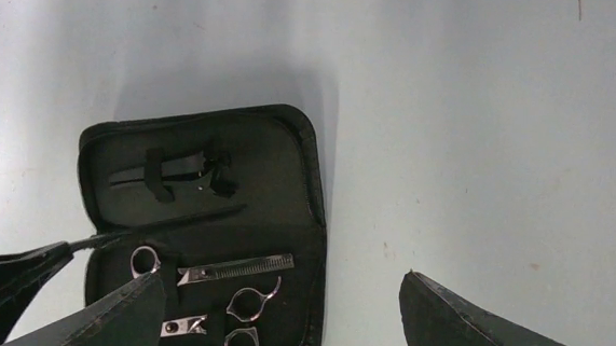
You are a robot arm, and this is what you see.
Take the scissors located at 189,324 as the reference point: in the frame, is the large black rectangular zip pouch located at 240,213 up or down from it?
up
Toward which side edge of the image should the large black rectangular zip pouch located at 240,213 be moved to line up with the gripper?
right
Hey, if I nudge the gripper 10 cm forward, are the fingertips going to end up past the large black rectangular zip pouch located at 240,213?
no
